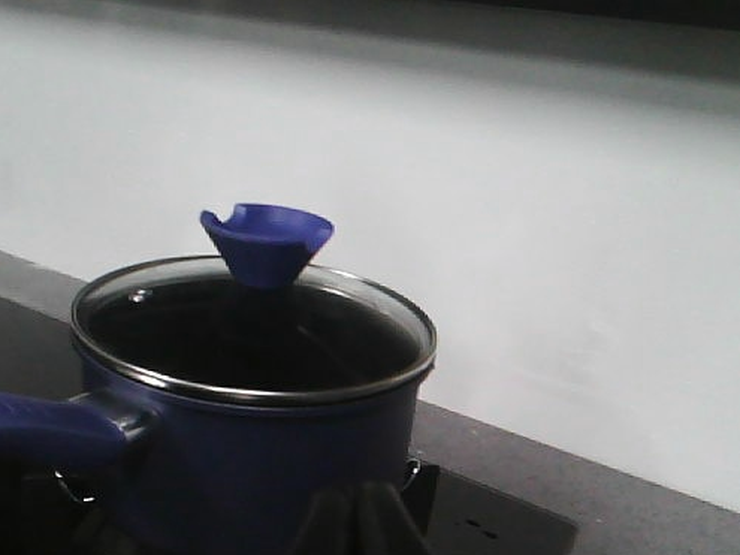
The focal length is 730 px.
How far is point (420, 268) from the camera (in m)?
0.588
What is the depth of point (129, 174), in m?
0.722
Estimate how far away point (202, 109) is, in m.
0.651
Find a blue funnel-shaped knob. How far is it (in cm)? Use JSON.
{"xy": [268, 244], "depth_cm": 31.1}
